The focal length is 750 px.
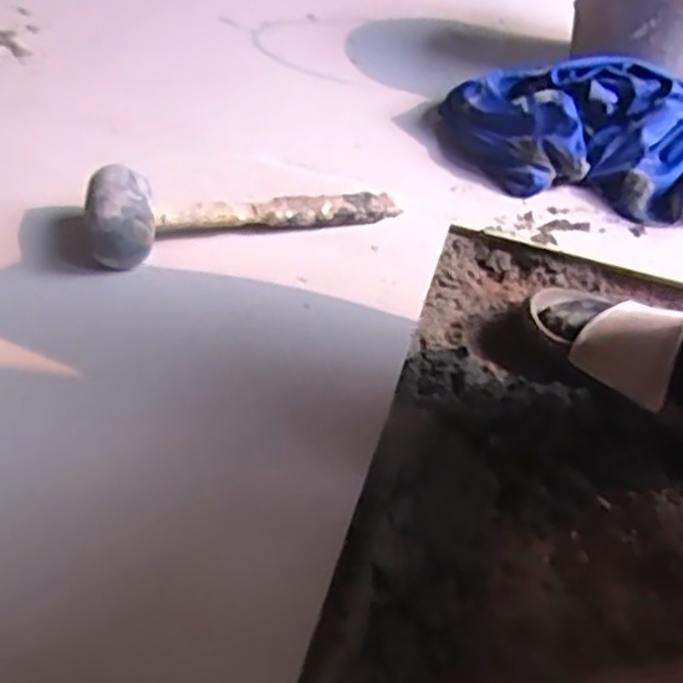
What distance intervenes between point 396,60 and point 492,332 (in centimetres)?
55.0

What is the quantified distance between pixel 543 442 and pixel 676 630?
155 millimetres

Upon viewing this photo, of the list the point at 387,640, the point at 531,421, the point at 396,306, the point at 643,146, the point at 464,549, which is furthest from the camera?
the point at 643,146

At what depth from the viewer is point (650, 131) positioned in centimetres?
81.1

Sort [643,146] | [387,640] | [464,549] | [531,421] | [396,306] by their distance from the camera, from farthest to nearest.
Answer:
[643,146] → [396,306] → [531,421] → [464,549] → [387,640]

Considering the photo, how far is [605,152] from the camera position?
2.711 feet

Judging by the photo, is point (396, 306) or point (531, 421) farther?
point (396, 306)

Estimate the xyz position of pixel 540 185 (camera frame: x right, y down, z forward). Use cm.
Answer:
(20.4, -15.9, 80.9)

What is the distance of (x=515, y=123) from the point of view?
81.7 cm

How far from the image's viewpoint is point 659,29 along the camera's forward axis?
911mm

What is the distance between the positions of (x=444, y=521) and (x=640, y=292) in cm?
34.7

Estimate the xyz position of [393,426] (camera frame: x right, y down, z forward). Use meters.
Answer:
(0.039, 0.065, 0.576)

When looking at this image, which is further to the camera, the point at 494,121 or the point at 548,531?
the point at 494,121

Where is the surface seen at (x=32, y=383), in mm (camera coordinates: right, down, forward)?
(-237, 33, 560)

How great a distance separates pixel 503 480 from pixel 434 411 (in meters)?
0.073

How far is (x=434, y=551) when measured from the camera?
1.652 feet

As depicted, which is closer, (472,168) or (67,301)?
(67,301)

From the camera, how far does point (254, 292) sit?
0.651m

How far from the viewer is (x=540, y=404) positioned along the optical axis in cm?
60.5

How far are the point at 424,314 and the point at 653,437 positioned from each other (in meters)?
0.213

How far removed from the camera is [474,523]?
52.8 centimetres

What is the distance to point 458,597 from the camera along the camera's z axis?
490 millimetres

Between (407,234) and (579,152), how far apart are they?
20.8cm
